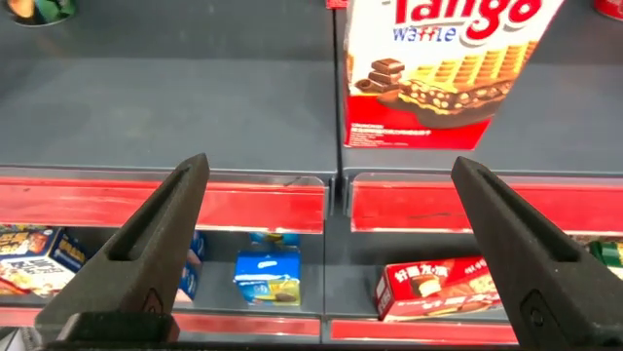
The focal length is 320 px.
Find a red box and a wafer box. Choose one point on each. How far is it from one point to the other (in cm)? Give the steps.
Red box: at (444, 287), depth: about 45.3 cm
Wafer box: at (438, 53), depth: about 16.9 cm
Gap in the image plane: about 25.8 cm
Depth gap = 45.3 - 16.9 = 28.4 cm
Total distance = sqrt(gap in the image plane^2 + depth gap^2) = sqrt(25.8^2 + 28.4^2) = 38.4 cm
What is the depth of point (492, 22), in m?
0.154
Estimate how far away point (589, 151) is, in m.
0.221
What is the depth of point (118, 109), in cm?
26.2
